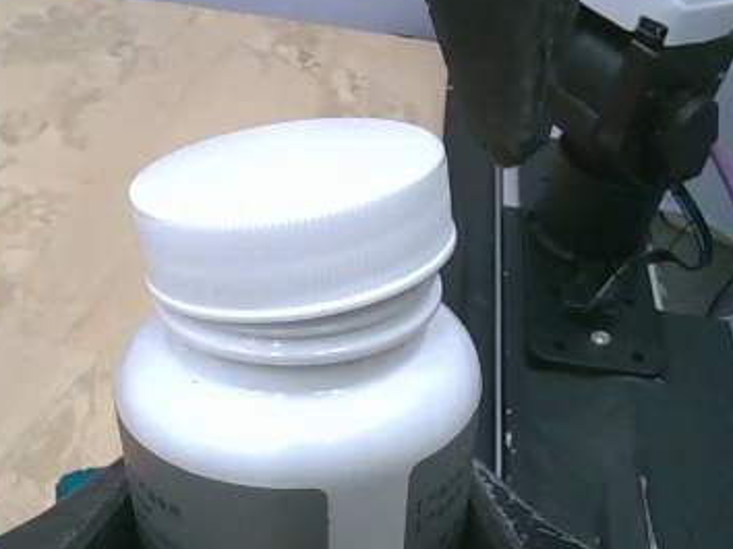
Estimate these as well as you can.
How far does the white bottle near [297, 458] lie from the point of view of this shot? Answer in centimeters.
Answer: roughly 8.8 centimeters
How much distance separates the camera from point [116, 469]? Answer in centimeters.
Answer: roughly 12.6 centimeters
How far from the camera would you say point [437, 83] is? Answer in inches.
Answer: roughly 23.9 inches
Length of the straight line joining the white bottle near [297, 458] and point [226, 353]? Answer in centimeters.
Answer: roughly 1.4 centimeters
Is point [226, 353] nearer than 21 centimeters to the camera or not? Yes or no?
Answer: yes
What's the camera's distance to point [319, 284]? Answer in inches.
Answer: roughly 3.3 inches
